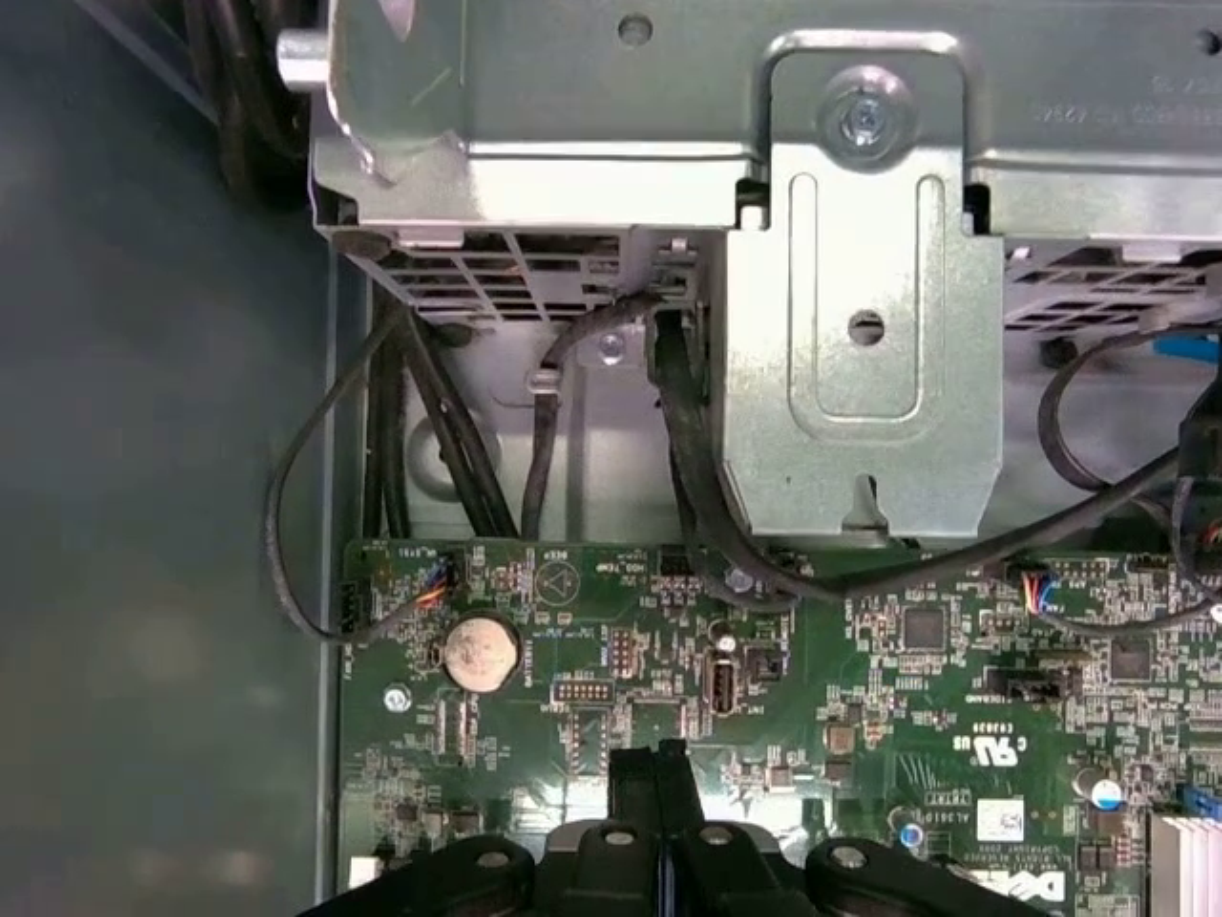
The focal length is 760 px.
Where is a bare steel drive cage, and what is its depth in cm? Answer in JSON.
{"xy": [862, 289], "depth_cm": 12.9}
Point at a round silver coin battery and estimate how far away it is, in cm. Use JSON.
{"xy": [476, 654], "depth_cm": 20.5}
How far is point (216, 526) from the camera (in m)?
0.148
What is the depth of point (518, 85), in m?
0.130
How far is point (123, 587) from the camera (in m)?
0.117
